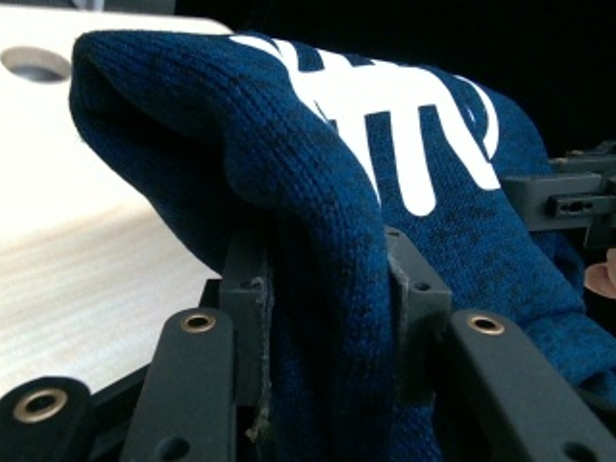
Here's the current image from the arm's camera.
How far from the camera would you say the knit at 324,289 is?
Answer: 82mm.
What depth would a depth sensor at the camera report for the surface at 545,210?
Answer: About 186mm from the camera.
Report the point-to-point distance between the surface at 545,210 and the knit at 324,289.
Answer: roughly 144mm
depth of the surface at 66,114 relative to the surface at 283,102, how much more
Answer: Around 211mm, I think.
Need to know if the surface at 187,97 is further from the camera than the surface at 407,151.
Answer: no
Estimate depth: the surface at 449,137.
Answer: About 163mm from the camera.
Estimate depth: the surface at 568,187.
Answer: I'd estimate 184mm.
